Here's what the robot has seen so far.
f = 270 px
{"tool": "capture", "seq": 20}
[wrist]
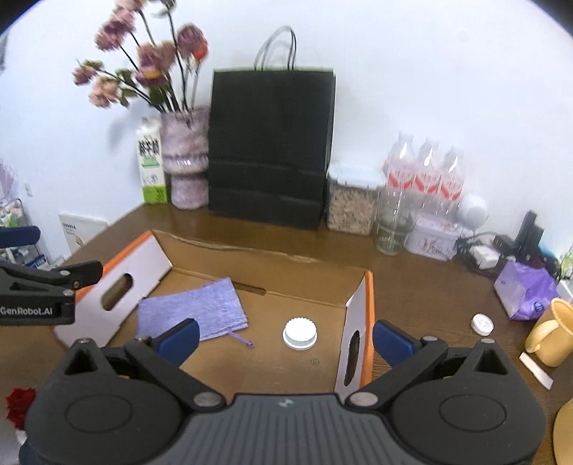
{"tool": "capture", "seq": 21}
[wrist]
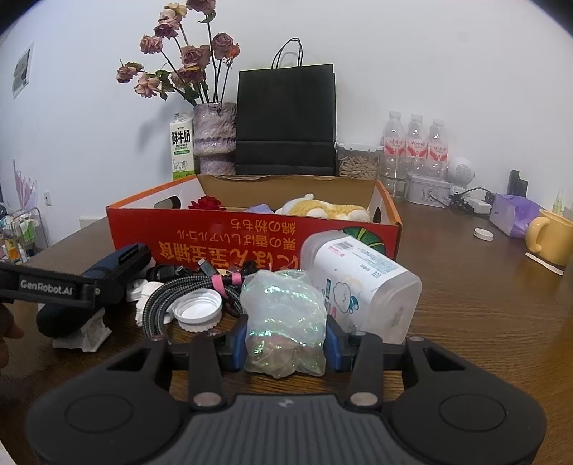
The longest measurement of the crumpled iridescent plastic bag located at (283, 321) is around 5.8cm.
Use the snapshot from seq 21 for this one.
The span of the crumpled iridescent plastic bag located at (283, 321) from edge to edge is 3.9cm.
